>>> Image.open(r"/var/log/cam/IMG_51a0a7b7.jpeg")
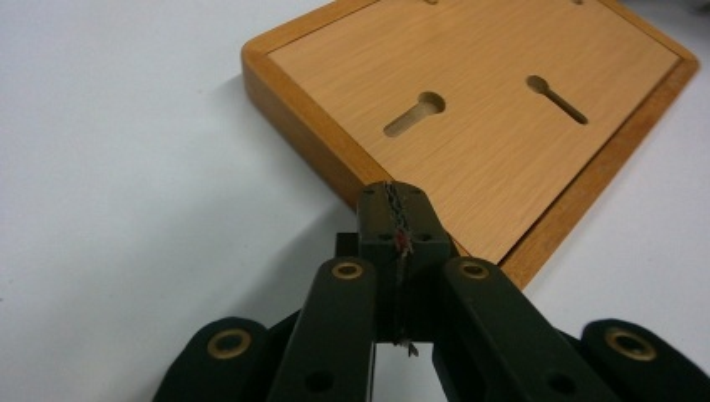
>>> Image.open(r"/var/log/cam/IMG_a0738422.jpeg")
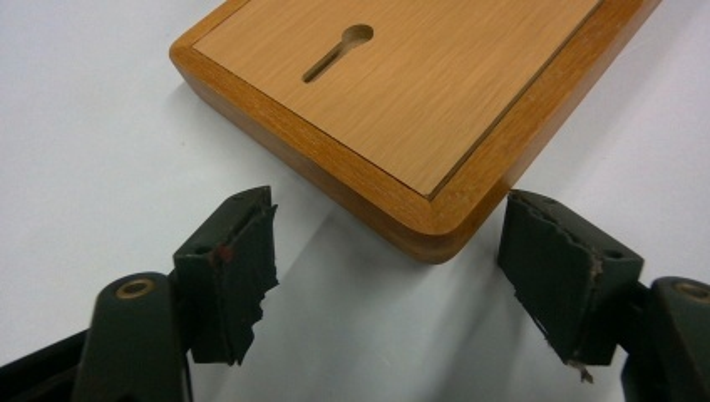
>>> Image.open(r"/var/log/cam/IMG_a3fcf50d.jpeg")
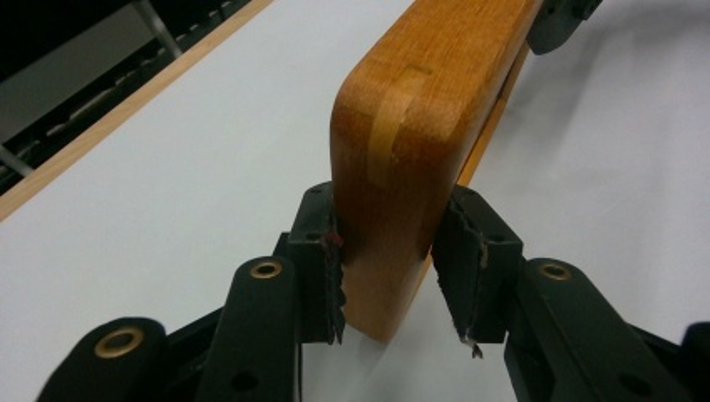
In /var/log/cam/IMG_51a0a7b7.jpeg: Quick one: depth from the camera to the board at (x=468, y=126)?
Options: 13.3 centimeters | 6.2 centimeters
13.3 centimeters
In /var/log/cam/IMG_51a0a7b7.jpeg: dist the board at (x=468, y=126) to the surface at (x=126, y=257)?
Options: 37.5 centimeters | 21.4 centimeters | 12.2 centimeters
12.2 centimeters
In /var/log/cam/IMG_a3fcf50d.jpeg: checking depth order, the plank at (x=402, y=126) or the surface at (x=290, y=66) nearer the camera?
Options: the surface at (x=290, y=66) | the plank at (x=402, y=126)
the plank at (x=402, y=126)
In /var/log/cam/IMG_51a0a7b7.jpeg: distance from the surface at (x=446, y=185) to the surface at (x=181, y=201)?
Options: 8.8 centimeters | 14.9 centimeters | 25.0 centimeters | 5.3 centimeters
8.8 centimeters
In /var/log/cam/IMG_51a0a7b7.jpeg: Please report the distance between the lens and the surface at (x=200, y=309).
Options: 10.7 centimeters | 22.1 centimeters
10.7 centimeters
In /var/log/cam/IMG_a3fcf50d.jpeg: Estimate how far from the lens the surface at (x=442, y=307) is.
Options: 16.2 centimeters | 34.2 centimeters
16.2 centimeters
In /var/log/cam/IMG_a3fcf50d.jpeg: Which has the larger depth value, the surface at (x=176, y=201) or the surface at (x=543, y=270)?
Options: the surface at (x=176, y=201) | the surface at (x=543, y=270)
the surface at (x=176, y=201)
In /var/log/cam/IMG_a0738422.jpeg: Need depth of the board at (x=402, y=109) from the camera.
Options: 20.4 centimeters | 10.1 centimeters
10.1 centimeters
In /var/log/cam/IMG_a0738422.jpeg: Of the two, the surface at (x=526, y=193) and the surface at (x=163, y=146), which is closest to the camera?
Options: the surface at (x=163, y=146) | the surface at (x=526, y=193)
the surface at (x=526, y=193)
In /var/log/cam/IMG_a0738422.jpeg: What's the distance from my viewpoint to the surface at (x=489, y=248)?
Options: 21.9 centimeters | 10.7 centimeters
10.7 centimeters
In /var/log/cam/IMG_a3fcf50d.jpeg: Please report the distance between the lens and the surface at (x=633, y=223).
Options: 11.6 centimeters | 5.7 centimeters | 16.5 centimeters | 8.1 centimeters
16.5 centimeters
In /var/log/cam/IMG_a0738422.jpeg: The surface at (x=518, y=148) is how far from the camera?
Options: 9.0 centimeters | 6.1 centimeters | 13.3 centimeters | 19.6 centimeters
9.0 centimeters
